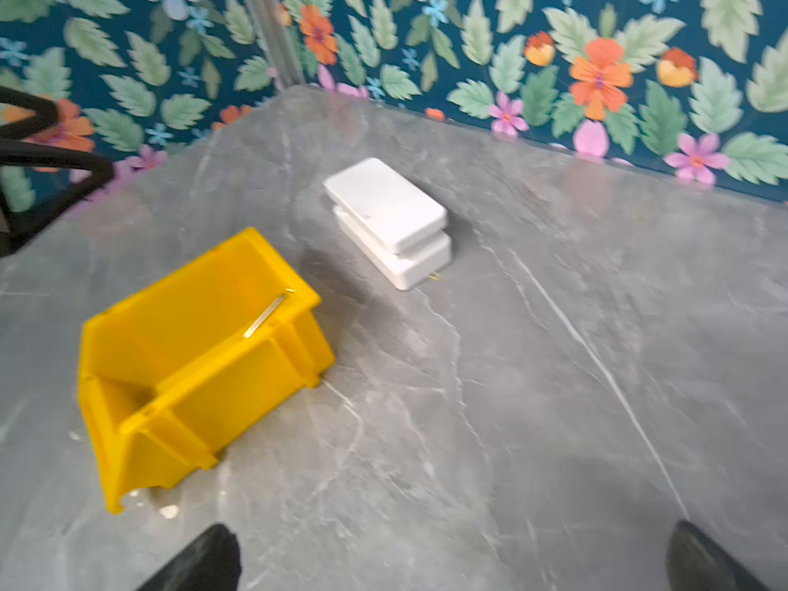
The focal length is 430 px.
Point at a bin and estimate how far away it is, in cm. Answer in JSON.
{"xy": [152, 416], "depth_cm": 26.7}
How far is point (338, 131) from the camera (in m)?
0.650
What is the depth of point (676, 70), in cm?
41.9
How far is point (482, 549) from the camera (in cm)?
26.5
